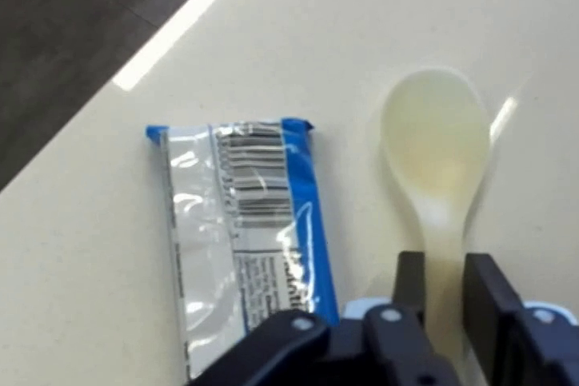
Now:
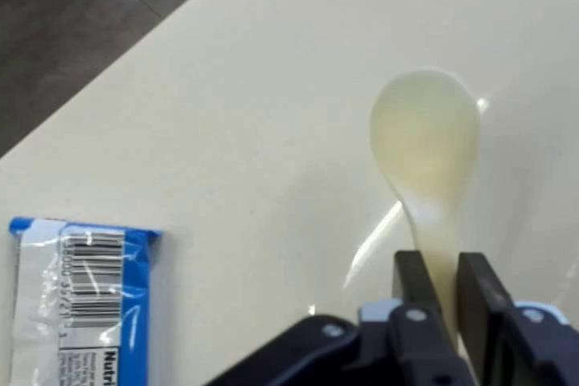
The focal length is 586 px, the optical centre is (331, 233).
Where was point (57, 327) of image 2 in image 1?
[227, 227]
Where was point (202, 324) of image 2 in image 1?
[376, 229]
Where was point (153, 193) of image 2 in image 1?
[293, 91]
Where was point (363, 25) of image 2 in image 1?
out of view
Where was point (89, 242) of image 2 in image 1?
[244, 132]
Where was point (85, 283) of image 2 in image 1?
[248, 177]
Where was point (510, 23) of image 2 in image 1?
out of view
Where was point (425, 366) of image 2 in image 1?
on the gripper
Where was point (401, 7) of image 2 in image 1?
out of view
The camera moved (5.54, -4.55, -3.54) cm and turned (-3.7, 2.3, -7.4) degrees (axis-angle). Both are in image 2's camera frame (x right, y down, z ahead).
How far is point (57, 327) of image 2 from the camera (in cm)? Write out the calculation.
In image 1: (227, 227)
Lens distortion: small
Without the rotation = (227, 227) rotated by (3.7, -2.3, 7.4) degrees = (206, 174)
Parallax in y = 174 - 327 = -153 px
Pixels from centre = 174 - 233 = -59 px
Depth = (focal length * move down - pixels from centre * move ahead) / parallax = (586 * (-4.55) - (-59) * (-3.54)) / (-153) = (-2666.3 - 208.86) / (-153) = -2875.16 / (-153) = 18.8 cm
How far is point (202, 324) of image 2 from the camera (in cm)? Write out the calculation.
In image 1: (376, 229)
Lens distortion: small
Without the rotation = (376, 229) rotated by (3.7, -2.3, 7.4) degrees = (355, 196)
Parallax in x = 355 - 202 = 153 px
Pixels from centre = 355 - 331 = 24 px
Depth = (focal length * move right - pixels from centre * move ahead) / parallax = (586 * 5.54 - 24 * (-3.54)) / 153 = (3246.44 - (-84.96)) / 153 = 3331.4 / 153 = 21.8 cm
